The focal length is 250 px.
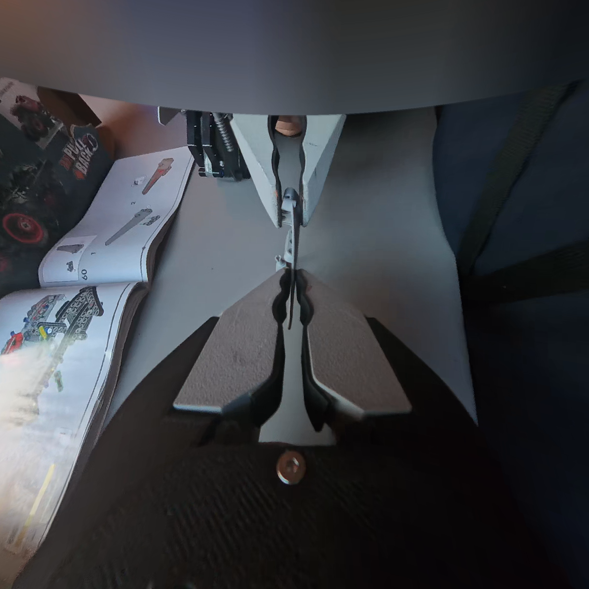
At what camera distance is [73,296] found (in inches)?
8.07

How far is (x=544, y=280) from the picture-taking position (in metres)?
0.111

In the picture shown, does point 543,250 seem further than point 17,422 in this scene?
No

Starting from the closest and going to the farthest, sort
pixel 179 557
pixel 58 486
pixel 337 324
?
pixel 179 557
pixel 337 324
pixel 58 486

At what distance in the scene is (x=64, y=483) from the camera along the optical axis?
155 millimetres

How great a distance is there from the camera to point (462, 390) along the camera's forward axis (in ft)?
0.451

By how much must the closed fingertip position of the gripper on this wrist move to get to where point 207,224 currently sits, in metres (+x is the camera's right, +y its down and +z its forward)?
(-0.083, -0.052, 0.085)

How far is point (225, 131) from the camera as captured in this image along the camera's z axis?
21.5 centimetres

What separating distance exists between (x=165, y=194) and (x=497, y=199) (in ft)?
0.953

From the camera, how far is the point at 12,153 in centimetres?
22.6

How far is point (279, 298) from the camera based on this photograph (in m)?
0.106

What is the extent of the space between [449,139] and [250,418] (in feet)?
0.688

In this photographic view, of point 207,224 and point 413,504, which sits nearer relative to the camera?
point 413,504

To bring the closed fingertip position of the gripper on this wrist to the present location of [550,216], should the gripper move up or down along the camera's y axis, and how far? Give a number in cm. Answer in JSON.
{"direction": "up", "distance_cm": 1.8}

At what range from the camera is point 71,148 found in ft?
0.898

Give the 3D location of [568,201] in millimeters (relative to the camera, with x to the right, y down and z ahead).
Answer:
(105, -36, 95)

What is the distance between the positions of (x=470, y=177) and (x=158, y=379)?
19.0 centimetres

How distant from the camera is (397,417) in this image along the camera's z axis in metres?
0.063

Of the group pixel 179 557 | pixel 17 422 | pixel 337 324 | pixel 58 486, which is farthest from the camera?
pixel 17 422

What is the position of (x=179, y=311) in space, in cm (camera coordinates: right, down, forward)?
(-9.4, 1.4, 20.2)

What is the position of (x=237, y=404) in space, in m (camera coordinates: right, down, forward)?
(-0.015, 0.029, 0.066)

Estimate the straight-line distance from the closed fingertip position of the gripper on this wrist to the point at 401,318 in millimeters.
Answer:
77

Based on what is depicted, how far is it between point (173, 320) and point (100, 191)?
22.5cm

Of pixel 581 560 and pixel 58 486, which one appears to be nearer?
pixel 581 560

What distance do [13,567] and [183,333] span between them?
0.507 ft

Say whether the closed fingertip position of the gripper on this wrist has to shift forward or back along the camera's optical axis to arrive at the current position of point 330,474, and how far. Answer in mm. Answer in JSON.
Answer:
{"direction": "back", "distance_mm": 104}

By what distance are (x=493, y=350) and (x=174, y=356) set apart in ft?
0.526
